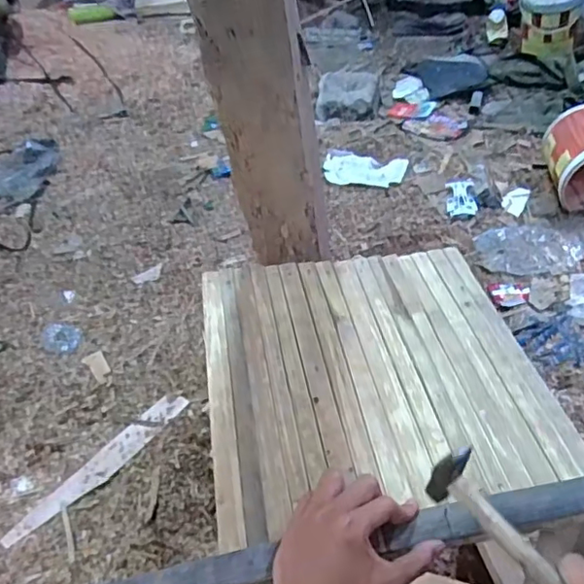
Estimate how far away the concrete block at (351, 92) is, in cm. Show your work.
Endpoints: (316, 95), (379, 95)
Real size: about 18.4 cm
Size in pixels = 379 - 316 = 63 px
Focal length: about 580 px
Distance from the camera = focal length * real size / size in pixels = 580 * 18.4 / 63 = 169.4 cm
